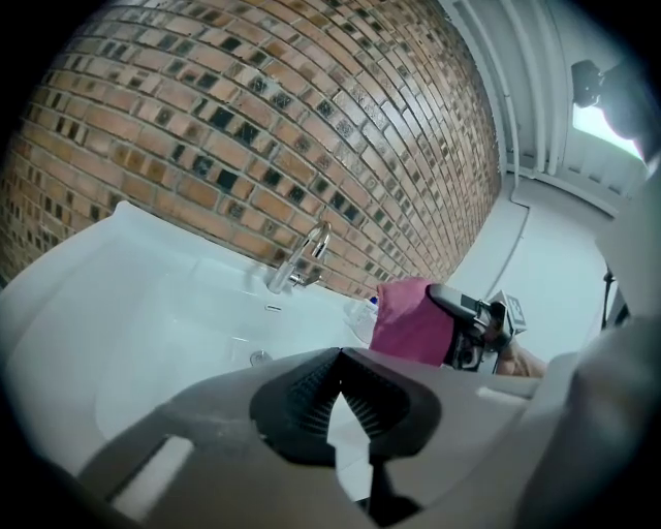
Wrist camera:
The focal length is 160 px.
Along the camera's viewing axis, the faucet @ x=284, y=273 is 17 inches out.
Seen from the camera, the spot at pixel x=209, y=177 lies at a depth of 12 inches.
Of the spot at pixel x=196, y=324 and the spot at pixel x=323, y=144, the camera is closer to the spot at pixel x=196, y=324.
Relative to the camera, the spot at pixel x=251, y=344 sits at a depth of 12 inches.
The camera is separated from the spot at pixel x=408, y=272 by 35 inches.
The camera is separated from the spot at pixel x=339, y=134 by 14 inches.
The depth at the spot at pixel x=317, y=146 is 14 inches.
